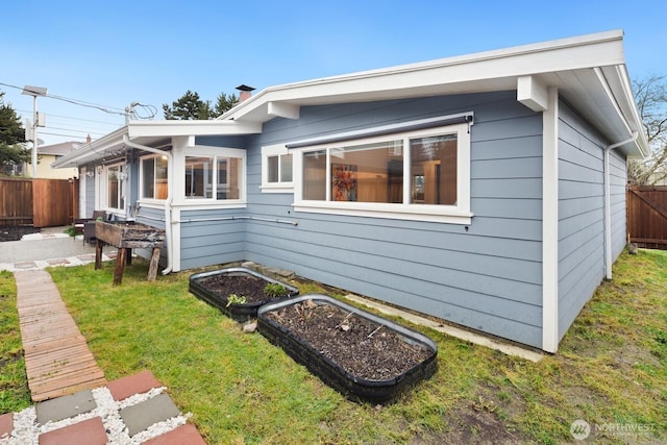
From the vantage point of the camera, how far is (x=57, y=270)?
5.51 m

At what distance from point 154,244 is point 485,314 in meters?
4.62

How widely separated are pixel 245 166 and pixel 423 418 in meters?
5.31

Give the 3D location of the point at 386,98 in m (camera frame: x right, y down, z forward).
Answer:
(0.63, -1.49, 3.93)

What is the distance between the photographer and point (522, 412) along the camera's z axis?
2.13 m

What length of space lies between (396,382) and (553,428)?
0.95 metres

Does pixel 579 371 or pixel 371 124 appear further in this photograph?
pixel 371 124

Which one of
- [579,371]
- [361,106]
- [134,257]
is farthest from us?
[134,257]

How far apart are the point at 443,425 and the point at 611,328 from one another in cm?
270

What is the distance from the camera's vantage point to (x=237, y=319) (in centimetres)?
354

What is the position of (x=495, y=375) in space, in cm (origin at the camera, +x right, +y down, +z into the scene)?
(126, 119, 254)

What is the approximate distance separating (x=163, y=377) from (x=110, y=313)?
1793mm

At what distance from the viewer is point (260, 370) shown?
8.41 feet

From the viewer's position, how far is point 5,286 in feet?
15.1

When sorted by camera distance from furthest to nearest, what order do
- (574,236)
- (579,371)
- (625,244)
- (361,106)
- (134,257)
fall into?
(625,244) → (134,257) → (361,106) → (574,236) → (579,371)

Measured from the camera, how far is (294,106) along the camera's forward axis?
5.05 m

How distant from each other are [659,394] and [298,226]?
4.29m

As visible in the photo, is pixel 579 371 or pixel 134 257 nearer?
pixel 579 371

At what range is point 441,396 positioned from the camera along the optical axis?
2268 mm

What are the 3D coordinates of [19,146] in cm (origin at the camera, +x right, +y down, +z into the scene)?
(-1709, -414, 1784)

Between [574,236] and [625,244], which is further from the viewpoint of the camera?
[625,244]

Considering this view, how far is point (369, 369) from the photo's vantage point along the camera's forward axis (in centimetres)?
239

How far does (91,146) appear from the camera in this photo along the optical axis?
7.37 metres
